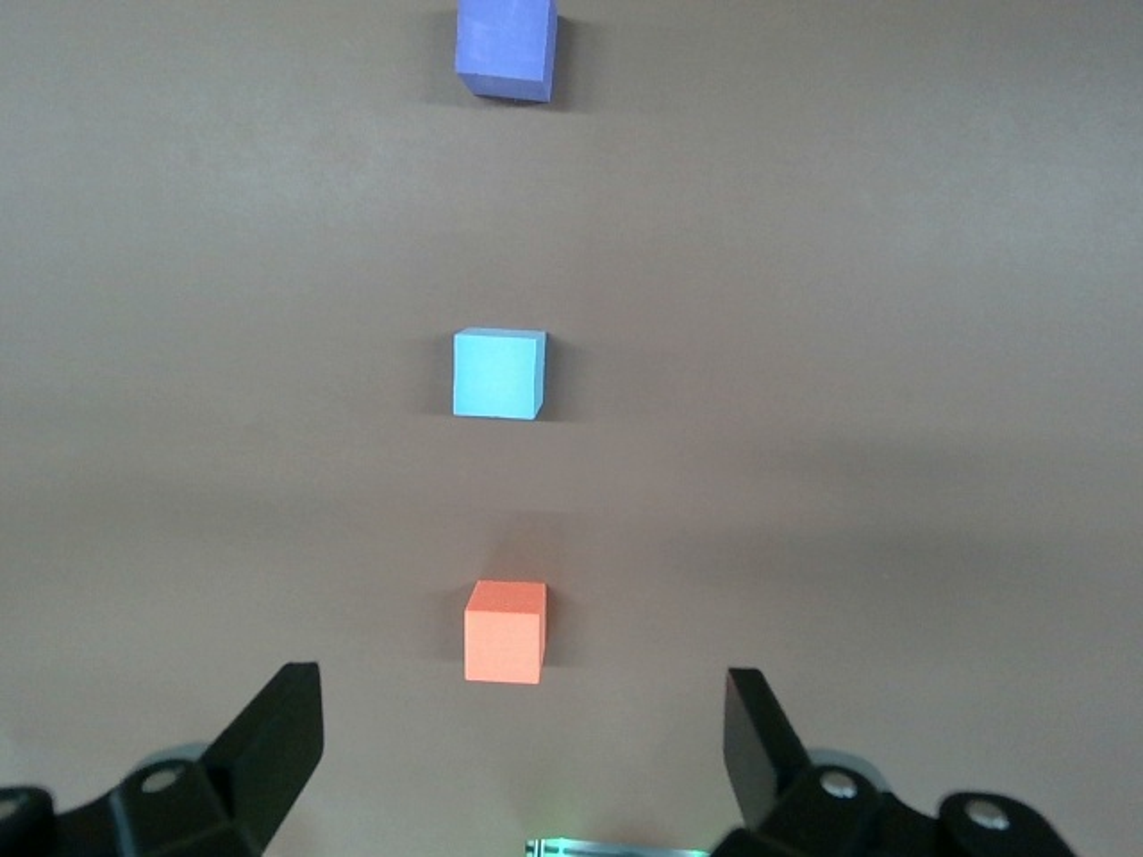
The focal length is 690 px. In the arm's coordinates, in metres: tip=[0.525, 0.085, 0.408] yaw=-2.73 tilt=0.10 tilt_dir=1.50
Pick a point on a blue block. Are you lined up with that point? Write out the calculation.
Blue block: at (506, 36)
Spot straight below the gripper: (581, 401)
Gap right in the picture: about -0.045 m
Gap up in the picture: about 0.255 m
Picture right, in the arm's axes = (cos(yaw), sin(yaw)) = (cos(-2.73), sin(-2.73)) = (-0.916, -0.400)
Picture up, in the arm's axes = (-sin(yaw), cos(yaw)) = (0.400, -0.916)
Move = gap right * picture right + gap up * picture up = -0.045 * (-0.916, -0.400) + 0.255 * (0.400, -0.916) = (0.143, -0.216) m
Target = tip + move = (0.525, 0.085) + (0.143, -0.216) = (0.668, -0.131) m
Length of the move = sqrt(0.143^2 + (-0.216)^2) = 0.259 m
Lined up (within 0.02 m)? 0.259 >= 0.02, so no
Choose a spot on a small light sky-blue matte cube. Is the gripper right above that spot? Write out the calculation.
Small light sky-blue matte cube: at (497, 365)
Spot straight below the gripper: (581, 401)
Gap right in the picture: about -0.058 m
Gap up in the picture: about 0.038 m
Picture right, in the arm's axes = (cos(yaw), sin(yaw)) = (cos(-2.73), sin(-2.73)) = (-0.916, -0.400)
Picture up, in the arm's axes = (-sin(yaw), cos(yaw)) = (0.400, -0.916)
Move = gap right * picture right + gap up * picture up = -0.058 * (-0.916, -0.400) + 0.038 * (0.400, -0.916) = (0.068, -0.012) m
Target = tip + move = (0.525, 0.085) + (0.068, -0.012) = (0.593, 0.073) m
Length of the move = sqrt(0.068^2 + (-0.012)^2) = 0.069 m
Lined up (within 0.02 m)? 0.069 >= 0.02, so no
